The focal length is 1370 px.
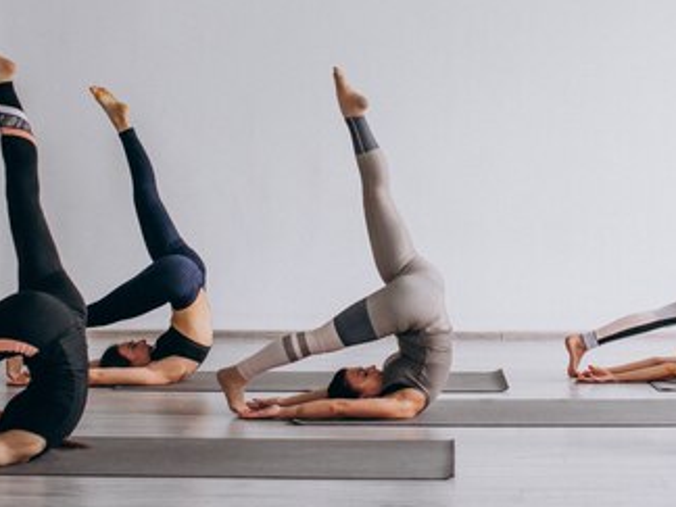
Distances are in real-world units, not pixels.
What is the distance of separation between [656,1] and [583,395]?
10.9ft

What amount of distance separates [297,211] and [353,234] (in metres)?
0.37

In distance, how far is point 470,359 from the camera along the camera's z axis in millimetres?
7101

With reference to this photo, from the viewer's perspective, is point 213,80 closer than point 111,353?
No

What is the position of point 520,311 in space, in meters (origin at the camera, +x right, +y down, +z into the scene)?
(1.10, 0.35, 8.22)

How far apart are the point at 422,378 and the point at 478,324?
3243mm

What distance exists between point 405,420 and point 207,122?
12.6ft

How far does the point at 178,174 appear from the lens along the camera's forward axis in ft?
27.5

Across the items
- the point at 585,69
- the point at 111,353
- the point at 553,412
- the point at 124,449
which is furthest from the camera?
the point at 585,69

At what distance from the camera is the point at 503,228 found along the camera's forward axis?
27.0ft

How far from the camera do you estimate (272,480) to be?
3.87 meters

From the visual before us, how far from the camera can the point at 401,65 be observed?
8282 millimetres

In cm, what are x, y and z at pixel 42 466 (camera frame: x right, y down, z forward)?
(-86, 62, 406)

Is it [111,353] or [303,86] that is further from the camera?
[303,86]

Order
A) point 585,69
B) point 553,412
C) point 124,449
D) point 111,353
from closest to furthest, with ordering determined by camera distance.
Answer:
point 124,449 < point 553,412 < point 111,353 < point 585,69

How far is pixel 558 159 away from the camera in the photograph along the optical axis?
8206 mm

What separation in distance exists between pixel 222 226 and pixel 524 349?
202 cm

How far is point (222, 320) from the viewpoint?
839cm

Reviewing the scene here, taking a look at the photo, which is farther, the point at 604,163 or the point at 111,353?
the point at 604,163

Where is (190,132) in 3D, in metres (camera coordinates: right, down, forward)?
(-0.89, -0.74, 8.37)

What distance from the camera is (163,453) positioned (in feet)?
14.1

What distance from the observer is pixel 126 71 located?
8.42m

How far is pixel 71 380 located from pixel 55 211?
4457mm
